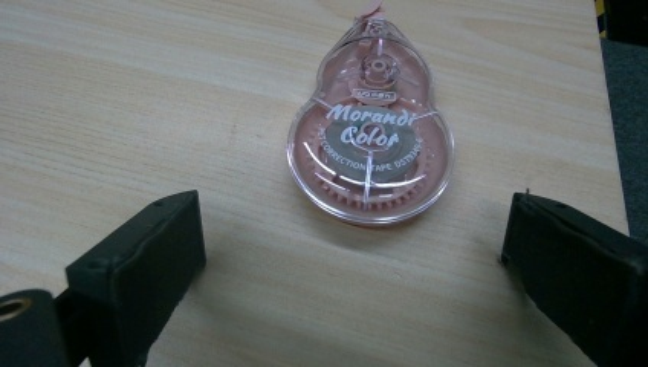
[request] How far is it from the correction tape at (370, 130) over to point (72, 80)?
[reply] 12.5 cm.
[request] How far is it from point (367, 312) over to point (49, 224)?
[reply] 10.5 cm.
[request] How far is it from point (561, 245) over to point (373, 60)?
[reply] 8.3 cm.
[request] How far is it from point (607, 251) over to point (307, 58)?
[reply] 12.0 cm.
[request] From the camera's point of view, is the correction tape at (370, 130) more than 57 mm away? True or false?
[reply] True.
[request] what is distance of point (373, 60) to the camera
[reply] 11.9 cm.
